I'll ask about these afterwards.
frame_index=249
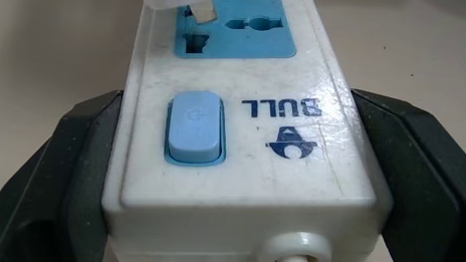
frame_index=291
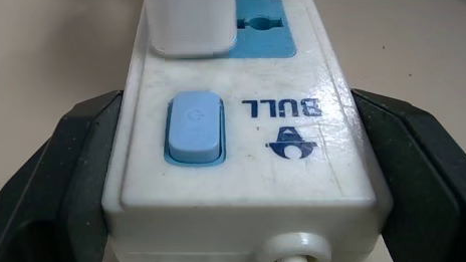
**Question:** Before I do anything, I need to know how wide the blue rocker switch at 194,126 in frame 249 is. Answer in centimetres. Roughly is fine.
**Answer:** 1

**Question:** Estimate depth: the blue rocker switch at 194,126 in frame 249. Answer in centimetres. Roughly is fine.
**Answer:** 8

